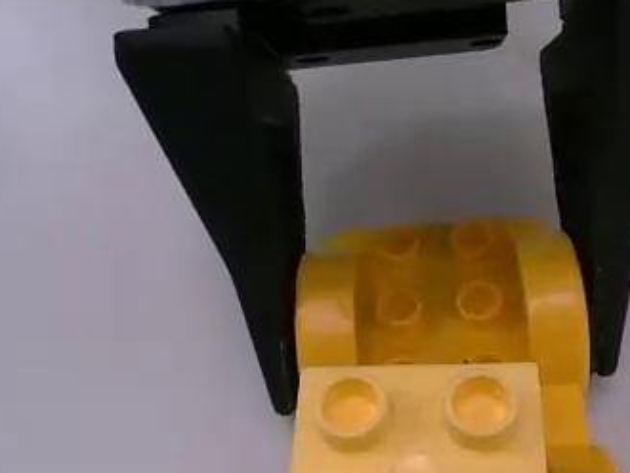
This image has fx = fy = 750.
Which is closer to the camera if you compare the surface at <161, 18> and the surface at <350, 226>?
the surface at <161, 18>
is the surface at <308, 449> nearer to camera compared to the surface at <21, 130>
yes
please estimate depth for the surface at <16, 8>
10.7 in
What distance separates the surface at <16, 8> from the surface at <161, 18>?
6.7 in
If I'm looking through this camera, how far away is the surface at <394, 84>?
8.9 in
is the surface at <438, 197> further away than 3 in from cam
yes
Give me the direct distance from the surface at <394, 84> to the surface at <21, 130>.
4.4 in
